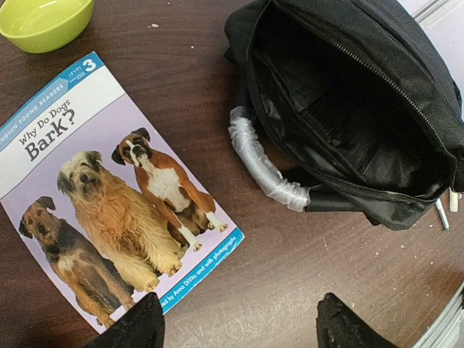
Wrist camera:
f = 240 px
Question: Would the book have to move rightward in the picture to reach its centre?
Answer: Yes.

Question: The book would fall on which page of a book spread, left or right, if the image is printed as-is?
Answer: Left.

